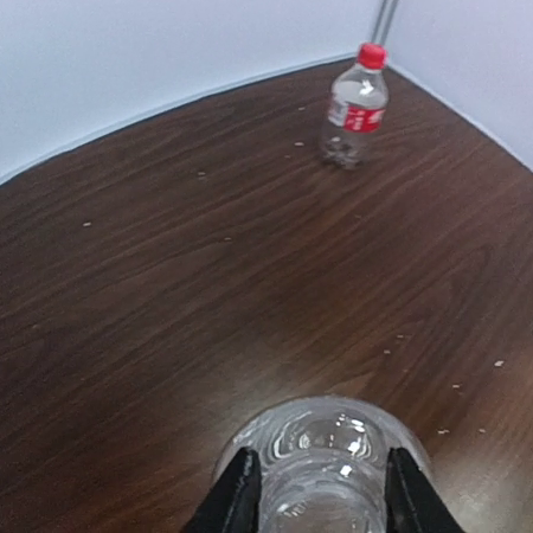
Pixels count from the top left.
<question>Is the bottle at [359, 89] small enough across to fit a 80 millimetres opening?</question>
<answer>Yes.</answer>
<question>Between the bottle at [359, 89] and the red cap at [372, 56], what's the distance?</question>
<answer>42 millimetres.</answer>
